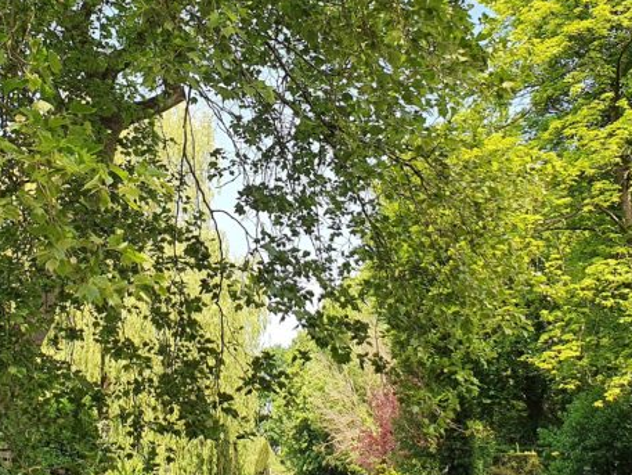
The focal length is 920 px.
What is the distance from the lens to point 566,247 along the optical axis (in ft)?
71.5

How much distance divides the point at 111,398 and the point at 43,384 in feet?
2.67

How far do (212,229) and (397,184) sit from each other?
1656cm

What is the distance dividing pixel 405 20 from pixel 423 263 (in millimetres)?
2231

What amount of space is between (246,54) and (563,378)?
65.2 feet

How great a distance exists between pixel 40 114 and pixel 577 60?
888 inches

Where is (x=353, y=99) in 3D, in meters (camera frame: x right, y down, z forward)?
(0.29, -1.10, 7.22)

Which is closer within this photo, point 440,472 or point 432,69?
point 432,69

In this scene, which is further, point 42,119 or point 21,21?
point 21,21

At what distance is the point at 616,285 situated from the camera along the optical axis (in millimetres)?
22082

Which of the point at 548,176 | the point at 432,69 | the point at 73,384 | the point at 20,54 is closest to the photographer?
the point at 20,54

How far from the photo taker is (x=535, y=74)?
24.5 meters

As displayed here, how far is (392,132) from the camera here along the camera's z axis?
23.4 ft

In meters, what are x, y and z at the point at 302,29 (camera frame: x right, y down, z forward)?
(-0.10, -1.53, 6.66)

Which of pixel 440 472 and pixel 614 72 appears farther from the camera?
pixel 440 472

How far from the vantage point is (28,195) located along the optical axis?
12.6 ft

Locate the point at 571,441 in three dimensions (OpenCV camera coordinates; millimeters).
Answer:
(7802, 6187, 28578)

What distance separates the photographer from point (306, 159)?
7.95 m

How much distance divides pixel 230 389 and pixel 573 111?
1180 cm

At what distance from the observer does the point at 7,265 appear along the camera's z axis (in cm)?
702

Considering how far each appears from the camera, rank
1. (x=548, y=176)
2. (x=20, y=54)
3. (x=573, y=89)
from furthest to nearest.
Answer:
(x=573, y=89) > (x=548, y=176) > (x=20, y=54)

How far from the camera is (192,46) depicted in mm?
5844

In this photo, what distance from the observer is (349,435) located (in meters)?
52.9
